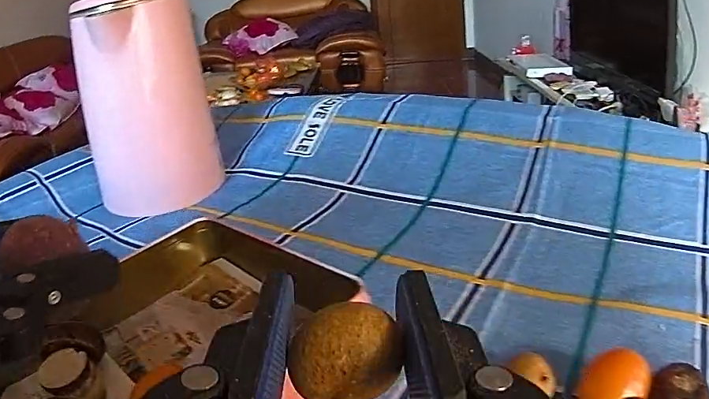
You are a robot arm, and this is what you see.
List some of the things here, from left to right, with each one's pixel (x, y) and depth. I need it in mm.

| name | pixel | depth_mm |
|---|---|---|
| pink floral pillow | [39, 111] | 2251 |
| pink floral pillow | [60, 80] | 2635 |
| pink floral pillow | [263, 35] | 3500 |

